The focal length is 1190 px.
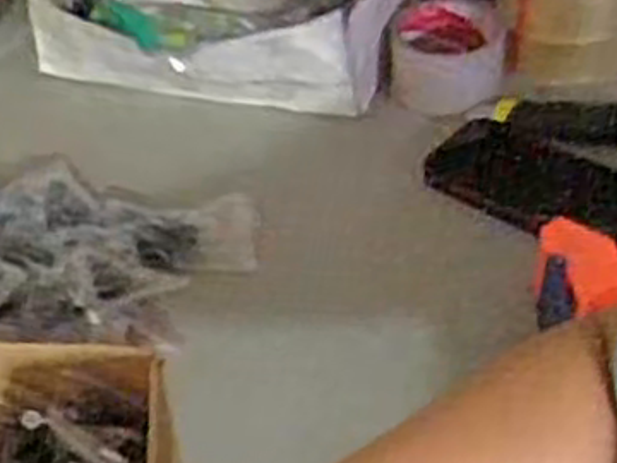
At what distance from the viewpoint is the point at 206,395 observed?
2.583ft

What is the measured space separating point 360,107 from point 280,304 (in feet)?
0.761

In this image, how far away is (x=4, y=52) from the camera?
3.589 feet

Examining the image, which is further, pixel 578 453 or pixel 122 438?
pixel 122 438

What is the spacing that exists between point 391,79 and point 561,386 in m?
0.564

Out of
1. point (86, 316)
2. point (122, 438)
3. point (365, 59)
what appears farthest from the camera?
point (365, 59)

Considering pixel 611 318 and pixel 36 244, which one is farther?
pixel 36 244

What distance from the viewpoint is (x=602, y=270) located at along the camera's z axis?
0.780 metres

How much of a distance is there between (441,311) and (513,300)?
53 mm

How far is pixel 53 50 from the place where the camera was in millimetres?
1042

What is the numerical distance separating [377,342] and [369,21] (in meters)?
0.275

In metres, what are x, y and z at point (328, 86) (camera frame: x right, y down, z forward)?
(0.016, -0.118, 0.989)

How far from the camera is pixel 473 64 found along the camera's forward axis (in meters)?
1.014

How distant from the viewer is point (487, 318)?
0.841 meters

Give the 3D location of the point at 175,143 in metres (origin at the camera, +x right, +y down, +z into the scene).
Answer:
(-0.113, -0.075, 1.018)

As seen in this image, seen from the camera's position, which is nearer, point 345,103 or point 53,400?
point 53,400

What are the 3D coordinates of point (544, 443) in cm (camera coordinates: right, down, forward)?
(9.1, 8.2, 46.1)

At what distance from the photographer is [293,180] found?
0.974 metres

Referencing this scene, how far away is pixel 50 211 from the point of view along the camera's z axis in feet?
2.937

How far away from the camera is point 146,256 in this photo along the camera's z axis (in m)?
0.836

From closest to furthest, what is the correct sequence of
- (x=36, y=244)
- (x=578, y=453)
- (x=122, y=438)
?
1. (x=578, y=453)
2. (x=122, y=438)
3. (x=36, y=244)

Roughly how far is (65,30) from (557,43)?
410 mm

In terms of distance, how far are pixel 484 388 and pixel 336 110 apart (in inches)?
22.23
